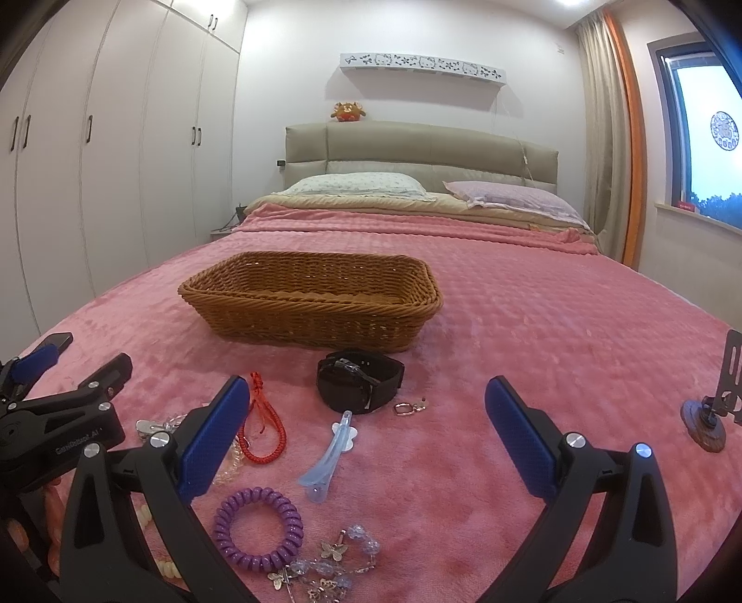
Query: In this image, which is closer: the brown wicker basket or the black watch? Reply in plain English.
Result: The black watch.
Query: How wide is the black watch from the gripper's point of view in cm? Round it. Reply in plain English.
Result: 7 cm, roughly.
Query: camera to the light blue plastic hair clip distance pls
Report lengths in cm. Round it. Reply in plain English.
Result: That's 14 cm.
